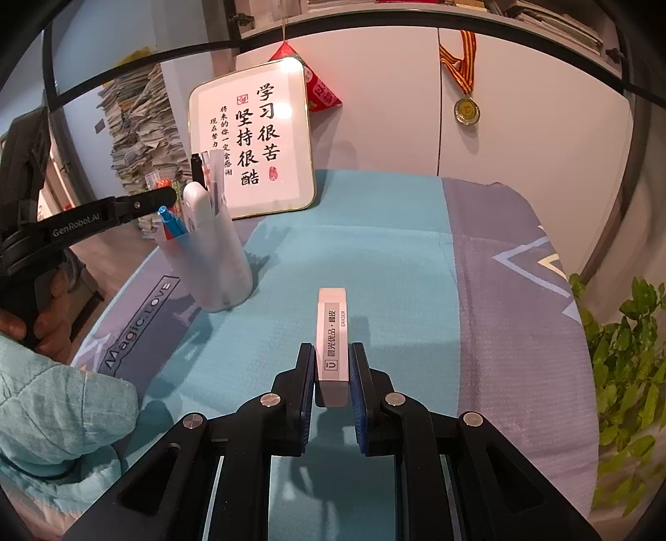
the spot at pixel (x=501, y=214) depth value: 30.5cm.
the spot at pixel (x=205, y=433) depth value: 6.2cm.
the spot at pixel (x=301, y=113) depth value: 29.8cm.
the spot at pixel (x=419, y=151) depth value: 52.6cm.
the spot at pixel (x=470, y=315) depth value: 20.4cm.
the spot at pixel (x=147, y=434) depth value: 14.9cm.
